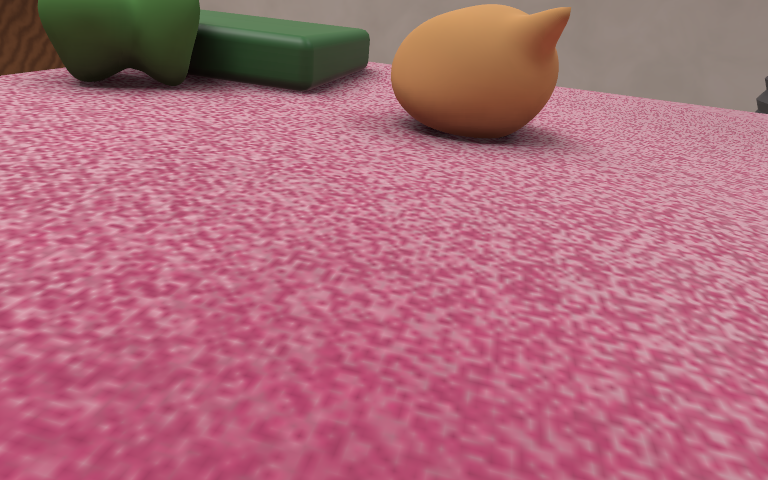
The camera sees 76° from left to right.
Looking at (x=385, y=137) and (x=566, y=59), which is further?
(x=566, y=59)

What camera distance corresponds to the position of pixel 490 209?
244mm

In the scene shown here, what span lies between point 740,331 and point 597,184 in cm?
14.8

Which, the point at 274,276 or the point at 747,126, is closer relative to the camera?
the point at 274,276

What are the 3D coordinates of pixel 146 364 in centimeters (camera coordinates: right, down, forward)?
(-6.0, 3.2, 12.5)

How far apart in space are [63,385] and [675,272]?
21.3 centimetres

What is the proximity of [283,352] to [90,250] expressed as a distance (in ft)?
0.291

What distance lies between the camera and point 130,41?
0.400m

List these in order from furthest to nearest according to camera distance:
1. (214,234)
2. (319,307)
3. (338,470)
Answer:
(214,234), (319,307), (338,470)

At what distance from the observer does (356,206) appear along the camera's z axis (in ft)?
0.758

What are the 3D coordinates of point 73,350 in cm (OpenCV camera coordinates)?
(-8.0, 2.8, 12.7)

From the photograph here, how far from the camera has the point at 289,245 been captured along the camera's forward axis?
0.623 feet

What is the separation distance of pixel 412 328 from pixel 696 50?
3525mm

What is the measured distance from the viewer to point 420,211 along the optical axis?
233 millimetres

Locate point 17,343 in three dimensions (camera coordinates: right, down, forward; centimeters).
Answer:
(-9.5, 2.7, 12.7)

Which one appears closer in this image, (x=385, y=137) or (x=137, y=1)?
(x=385, y=137)

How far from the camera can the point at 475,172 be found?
29.6cm

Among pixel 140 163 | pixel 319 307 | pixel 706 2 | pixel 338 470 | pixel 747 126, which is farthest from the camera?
pixel 706 2

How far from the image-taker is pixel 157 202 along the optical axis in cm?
21.4

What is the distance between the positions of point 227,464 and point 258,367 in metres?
0.030

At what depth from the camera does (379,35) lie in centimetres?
331.4

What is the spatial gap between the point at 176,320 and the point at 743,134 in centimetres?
56.6

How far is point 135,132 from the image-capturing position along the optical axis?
302 millimetres
